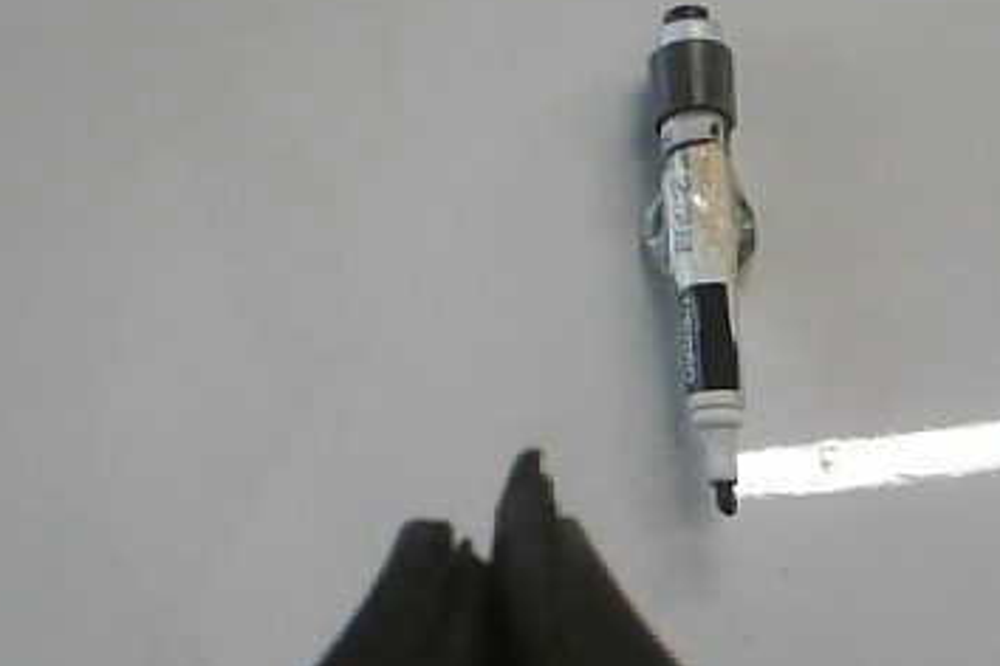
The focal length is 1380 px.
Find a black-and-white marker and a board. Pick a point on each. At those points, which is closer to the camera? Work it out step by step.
Black-and-white marker: at (701, 258), depth: about 35.5 cm
Board: at (156, 193), depth: about 40.2 cm
Compare the depths: 35.5 < 40.2
Closer to the camera: black-and-white marker
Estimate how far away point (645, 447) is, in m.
0.373
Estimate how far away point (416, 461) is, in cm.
37.8
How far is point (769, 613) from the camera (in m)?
0.361
